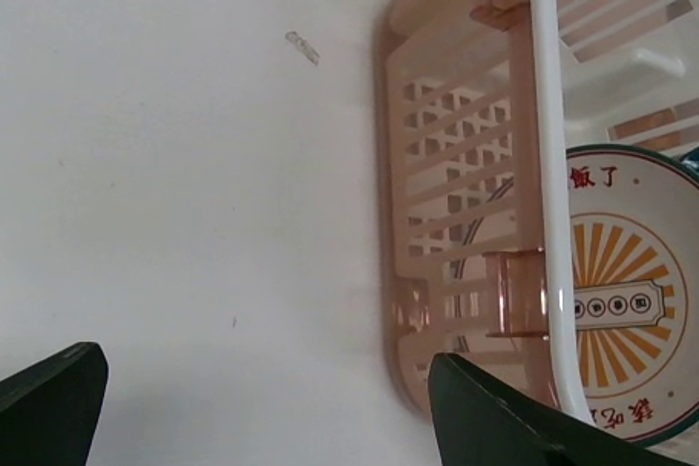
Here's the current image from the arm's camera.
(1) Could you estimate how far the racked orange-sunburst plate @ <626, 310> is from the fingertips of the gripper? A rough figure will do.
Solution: It's 32cm.
